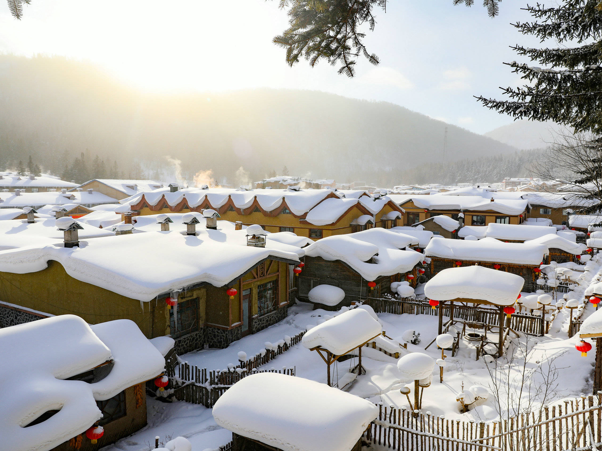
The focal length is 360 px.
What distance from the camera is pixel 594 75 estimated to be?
7.13 m

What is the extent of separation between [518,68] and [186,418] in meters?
13.0

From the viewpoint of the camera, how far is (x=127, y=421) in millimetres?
10741

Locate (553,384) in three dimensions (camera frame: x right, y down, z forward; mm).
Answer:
(8209, 5169, 11665)

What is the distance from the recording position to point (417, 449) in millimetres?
9275

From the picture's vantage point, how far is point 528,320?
18011mm

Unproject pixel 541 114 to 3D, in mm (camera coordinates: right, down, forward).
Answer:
(4852, -2234, 7256)

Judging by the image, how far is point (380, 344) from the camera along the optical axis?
50.7 feet

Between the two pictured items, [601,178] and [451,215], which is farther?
[451,215]

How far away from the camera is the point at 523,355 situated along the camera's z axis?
583 inches

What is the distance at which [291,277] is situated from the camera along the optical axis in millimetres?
22049

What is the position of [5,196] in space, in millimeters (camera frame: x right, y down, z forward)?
(-43095, -4185, 52789)

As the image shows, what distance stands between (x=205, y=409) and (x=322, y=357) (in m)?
4.25

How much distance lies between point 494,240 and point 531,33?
21937 millimetres

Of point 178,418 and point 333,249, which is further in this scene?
point 333,249

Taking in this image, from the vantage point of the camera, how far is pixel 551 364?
13138 mm

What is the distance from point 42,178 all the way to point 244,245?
7648 cm

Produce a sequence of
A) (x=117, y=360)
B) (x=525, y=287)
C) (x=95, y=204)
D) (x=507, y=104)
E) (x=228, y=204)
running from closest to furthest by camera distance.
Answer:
(x=507, y=104), (x=117, y=360), (x=525, y=287), (x=228, y=204), (x=95, y=204)

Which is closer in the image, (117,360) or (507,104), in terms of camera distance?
(507,104)

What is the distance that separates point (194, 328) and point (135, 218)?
15.7 meters

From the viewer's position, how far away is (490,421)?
391 inches

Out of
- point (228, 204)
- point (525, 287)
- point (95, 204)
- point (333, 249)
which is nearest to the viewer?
point (333, 249)

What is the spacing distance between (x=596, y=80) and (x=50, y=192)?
7683 centimetres
